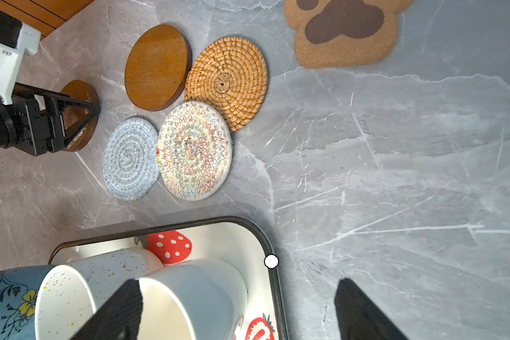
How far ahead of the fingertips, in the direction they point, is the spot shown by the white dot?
approximately 3.8 in
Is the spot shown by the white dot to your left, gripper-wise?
no
